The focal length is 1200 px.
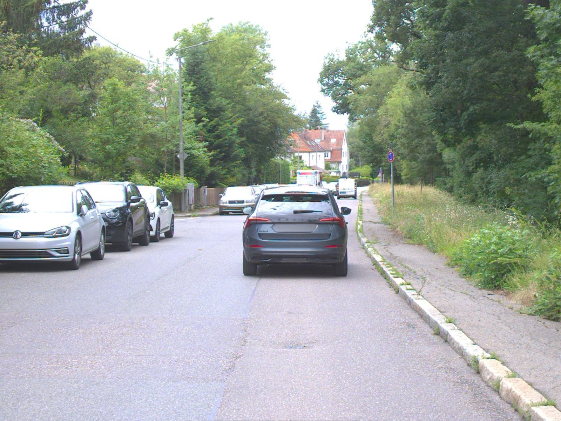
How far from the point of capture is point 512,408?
8.23 meters

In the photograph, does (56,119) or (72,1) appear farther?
(72,1)

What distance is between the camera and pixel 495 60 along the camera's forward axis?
32283mm

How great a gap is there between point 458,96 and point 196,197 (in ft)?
84.6

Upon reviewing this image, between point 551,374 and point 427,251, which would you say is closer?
point 551,374

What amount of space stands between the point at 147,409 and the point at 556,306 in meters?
6.19

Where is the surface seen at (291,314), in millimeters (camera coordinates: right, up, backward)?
(132, -1193, -13817)

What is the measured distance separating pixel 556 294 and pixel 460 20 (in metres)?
29.2

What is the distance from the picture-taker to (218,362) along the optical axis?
10.0 meters

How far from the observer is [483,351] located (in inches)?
399

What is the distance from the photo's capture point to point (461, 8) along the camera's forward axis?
40.1 metres

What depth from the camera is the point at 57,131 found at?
35.1 metres

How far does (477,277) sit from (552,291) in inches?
155

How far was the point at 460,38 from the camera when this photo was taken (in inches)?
1362

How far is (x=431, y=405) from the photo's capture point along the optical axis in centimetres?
828

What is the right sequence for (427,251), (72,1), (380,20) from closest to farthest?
(427,251)
(72,1)
(380,20)

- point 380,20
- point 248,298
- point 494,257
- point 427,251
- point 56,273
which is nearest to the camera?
point 248,298

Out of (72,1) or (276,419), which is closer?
(276,419)

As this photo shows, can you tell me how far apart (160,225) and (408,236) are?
6887 millimetres

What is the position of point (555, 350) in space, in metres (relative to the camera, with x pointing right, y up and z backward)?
(2.38, -1.20, -10.39)

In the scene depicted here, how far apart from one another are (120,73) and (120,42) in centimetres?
159

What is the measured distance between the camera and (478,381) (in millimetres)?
9349

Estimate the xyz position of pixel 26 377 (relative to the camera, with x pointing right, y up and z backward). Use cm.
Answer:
(-194, -127, -918)
